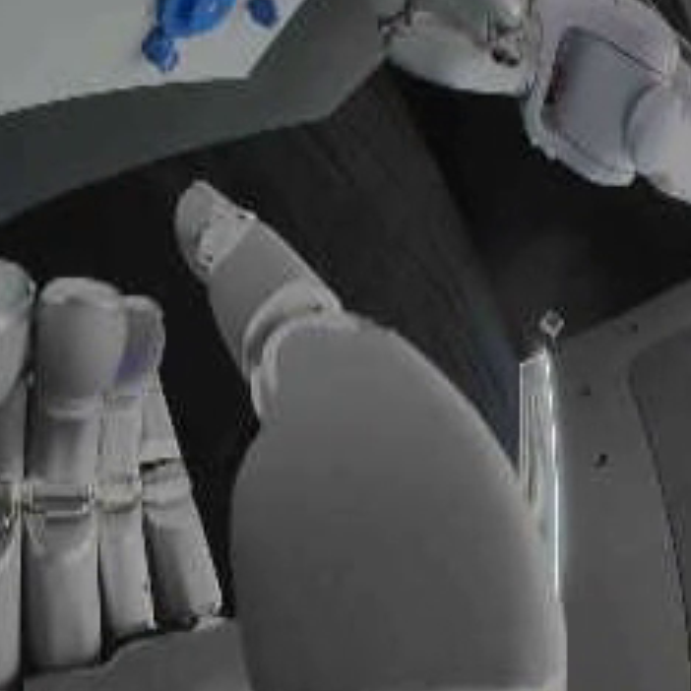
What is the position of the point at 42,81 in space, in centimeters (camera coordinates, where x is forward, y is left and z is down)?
(16.2, 15.9, -12.8)

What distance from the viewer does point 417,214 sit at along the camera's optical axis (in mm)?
1920

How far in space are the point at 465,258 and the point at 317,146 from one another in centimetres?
126.5

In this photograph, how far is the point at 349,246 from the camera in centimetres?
131.3

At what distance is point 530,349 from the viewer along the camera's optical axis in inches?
104.26

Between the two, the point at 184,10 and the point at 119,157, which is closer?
the point at 184,10

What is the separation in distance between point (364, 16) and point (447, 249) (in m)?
1.730

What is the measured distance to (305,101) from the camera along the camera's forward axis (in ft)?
1.980

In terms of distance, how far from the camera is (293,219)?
112.0cm

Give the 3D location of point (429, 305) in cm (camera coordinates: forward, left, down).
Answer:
(168.0, -35.3, -13.4)

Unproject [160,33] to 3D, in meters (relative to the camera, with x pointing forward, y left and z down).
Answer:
(0.208, 0.105, -0.164)

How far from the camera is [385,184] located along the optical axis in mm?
1730

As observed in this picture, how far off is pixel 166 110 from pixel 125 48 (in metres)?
0.120

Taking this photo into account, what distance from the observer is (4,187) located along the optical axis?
0.665ft

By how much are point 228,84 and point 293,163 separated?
0.883 meters

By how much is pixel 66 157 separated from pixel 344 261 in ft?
3.396

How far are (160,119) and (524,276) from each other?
2.578 m

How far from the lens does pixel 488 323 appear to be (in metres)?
2.334

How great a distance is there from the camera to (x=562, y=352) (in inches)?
98.56
